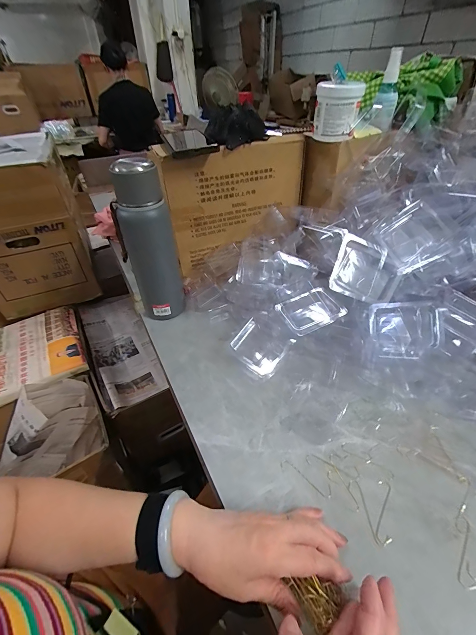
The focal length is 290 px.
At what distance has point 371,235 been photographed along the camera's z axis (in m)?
0.47

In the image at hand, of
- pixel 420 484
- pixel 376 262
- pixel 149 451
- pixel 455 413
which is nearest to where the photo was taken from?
pixel 420 484

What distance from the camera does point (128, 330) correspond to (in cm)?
109.2

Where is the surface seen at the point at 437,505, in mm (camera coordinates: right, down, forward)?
(223, 210, 321)

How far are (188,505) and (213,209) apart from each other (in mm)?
494

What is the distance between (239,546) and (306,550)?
0.197 feet

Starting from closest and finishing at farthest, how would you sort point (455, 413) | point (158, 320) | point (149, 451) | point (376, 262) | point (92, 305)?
point (455, 413) < point (376, 262) < point (158, 320) < point (149, 451) < point (92, 305)

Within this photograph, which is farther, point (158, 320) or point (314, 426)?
point (158, 320)

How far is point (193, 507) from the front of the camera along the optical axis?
0.29 metres

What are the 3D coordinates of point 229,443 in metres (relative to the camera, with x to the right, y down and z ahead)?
(-0.012, 0.166, 0.380)

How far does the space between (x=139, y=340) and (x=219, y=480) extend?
784 mm

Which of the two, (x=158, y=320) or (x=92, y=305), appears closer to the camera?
(x=158, y=320)

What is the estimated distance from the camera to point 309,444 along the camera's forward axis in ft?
1.24

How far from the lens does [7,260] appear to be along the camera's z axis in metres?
0.94

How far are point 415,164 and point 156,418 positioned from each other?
38.49 inches

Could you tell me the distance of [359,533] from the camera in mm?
304

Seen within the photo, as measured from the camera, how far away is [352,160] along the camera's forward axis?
0.54 metres

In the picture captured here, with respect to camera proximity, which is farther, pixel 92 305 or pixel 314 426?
pixel 92 305

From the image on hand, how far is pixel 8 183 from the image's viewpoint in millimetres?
828

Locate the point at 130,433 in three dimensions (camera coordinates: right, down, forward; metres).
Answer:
(-0.360, 0.387, 0.960)

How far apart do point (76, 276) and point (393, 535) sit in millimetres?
1152

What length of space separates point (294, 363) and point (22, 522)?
1.258 ft

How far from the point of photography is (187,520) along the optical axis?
0.27m
